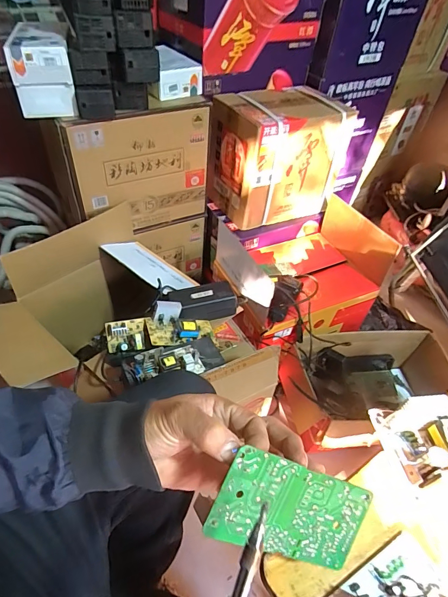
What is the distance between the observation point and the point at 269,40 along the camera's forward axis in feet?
3.363

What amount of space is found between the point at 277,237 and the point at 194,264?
315 millimetres

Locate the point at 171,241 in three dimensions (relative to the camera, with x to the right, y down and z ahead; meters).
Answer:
(-0.170, -0.176, 1.172)

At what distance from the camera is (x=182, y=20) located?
0.955 meters

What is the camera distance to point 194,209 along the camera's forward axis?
1131 millimetres

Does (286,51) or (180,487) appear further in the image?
(286,51)

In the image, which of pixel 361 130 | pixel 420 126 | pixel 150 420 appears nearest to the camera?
pixel 150 420

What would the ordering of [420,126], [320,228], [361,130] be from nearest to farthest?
1. [320,228]
2. [361,130]
3. [420,126]

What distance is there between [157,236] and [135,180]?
0.196 metres

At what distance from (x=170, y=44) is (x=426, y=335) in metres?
1.074

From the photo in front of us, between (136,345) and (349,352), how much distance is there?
620 millimetres

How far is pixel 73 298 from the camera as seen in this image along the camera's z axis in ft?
3.386

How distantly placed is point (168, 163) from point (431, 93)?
1.070 metres

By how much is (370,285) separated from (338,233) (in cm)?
19.2

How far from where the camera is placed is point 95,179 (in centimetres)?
92.2

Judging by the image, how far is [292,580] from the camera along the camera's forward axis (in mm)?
308

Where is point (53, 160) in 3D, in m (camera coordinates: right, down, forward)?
(-0.565, -0.451, 1.209)

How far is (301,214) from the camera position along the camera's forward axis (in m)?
1.155

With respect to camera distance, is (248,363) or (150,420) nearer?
(150,420)

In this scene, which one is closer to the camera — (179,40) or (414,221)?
(179,40)

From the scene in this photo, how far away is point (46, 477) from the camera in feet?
0.882

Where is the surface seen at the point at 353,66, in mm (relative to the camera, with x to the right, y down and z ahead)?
(370, -665, 1145)

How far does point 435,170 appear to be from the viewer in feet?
4.475
